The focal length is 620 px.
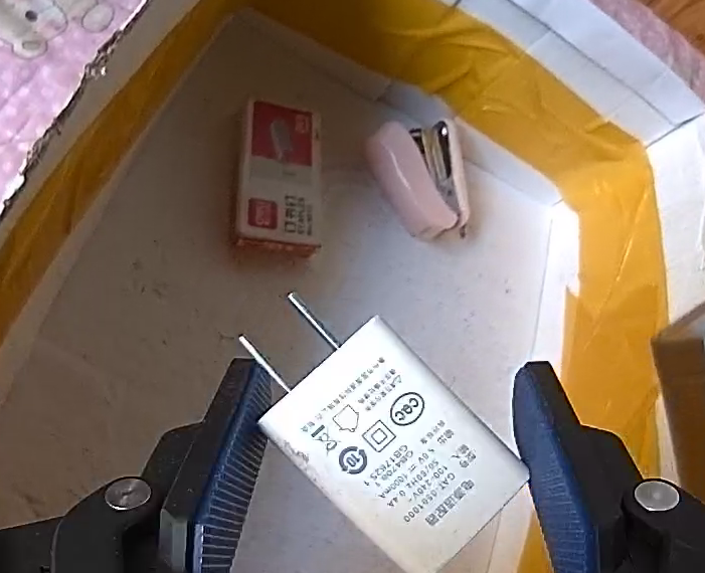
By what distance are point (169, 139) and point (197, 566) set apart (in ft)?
0.72

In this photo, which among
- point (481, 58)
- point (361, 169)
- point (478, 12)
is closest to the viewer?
point (478, 12)

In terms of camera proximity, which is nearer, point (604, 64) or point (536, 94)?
point (604, 64)

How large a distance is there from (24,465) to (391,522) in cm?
15.7

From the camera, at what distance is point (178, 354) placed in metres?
0.24

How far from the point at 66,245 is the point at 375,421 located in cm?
16.9

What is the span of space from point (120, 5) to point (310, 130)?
0.12m

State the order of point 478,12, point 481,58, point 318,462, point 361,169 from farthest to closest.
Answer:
point 361,169 → point 481,58 → point 478,12 → point 318,462

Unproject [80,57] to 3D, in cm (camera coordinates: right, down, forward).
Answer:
(-12.8, -10.2, 25.5)

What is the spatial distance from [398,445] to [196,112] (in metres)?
0.21

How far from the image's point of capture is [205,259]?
253 millimetres

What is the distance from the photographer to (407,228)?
0.30m

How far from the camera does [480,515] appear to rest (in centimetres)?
10.5

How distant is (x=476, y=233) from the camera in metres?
0.32

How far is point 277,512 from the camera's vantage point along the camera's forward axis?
233 mm

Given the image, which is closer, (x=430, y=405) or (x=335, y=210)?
(x=430, y=405)

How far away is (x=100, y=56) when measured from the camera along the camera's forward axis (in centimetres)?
12.5

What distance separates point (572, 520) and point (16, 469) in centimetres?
19.3

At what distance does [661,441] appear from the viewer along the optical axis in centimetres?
21.1

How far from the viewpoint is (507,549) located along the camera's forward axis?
26.8 centimetres

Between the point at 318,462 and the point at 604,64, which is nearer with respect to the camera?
the point at 318,462

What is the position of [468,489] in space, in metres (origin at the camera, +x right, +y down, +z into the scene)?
(0.020, 0.036, 0.106)

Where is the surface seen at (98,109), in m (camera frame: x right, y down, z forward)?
(-0.067, -0.045, 0.148)
